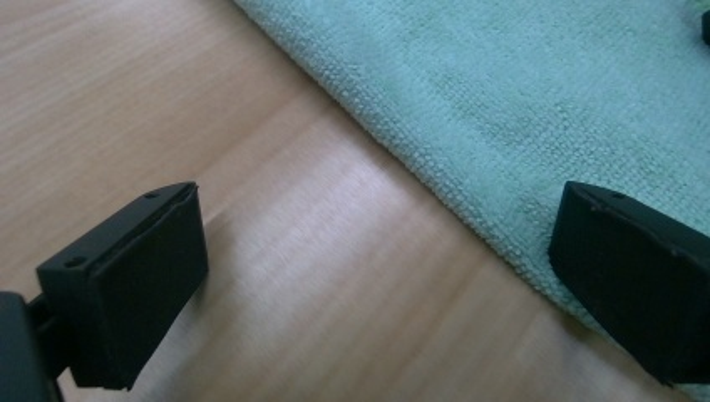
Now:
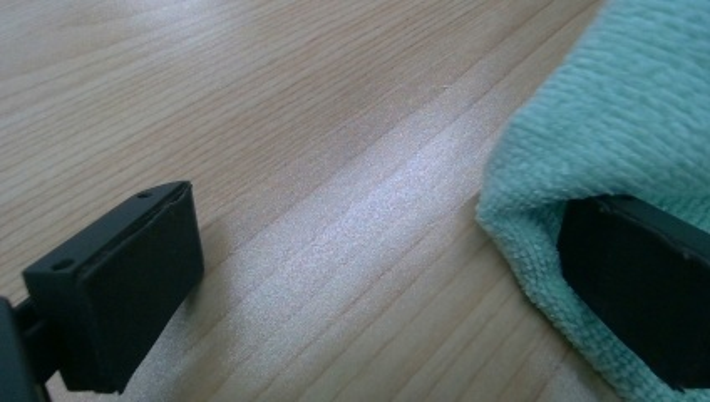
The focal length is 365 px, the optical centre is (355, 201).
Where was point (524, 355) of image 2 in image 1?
[447, 265]
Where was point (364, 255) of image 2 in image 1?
[299, 188]
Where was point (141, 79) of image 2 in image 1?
[81, 41]
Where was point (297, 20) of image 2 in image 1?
out of view
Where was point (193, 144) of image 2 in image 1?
[135, 99]
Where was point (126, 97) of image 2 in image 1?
[67, 59]
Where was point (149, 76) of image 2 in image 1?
[89, 37]
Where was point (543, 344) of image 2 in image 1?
[464, 254]
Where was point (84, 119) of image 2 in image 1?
[25, 81]
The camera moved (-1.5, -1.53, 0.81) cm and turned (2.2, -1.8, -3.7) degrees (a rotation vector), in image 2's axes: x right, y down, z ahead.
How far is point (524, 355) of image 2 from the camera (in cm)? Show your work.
Match in image 1: (447, 265)
Lens distortion: small
Without the rotation = (447, 265) rotated by (-2.2, 1.8, 3.7) degrees = (455, 286)
Parallax in x = 455 - 524 = -69 px
Pixels from centre = 455 - 355 = 100 px
Depth = (focal length * move right - pixels from centre * move ahead) / parallax = (365 * (-1.5) - 100 * 0.81) / (-69) = (-547.5 - 81) / (-69) = -628.5 / (-69) = 9.1 cm
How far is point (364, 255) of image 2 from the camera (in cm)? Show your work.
Match in image 1: (299, 188)
Lens distortion: small
Without the rotation = (299, 188) rotated by (-2.2, 1.8, 3.7) degrees = (311, 199)
Parallax in y = 199 - 255 = -56 px
Pixels from centre = 199 - 201 = -2 px
Depth = (focal length * move down - pixels from centre * move ahead) / parallax = (365 * (-1.53) - (-2) * 0.81) / (-56) = (-558.45 - (-1.62)) / (-56) = -556.83 / (-56) = 9.9 cm
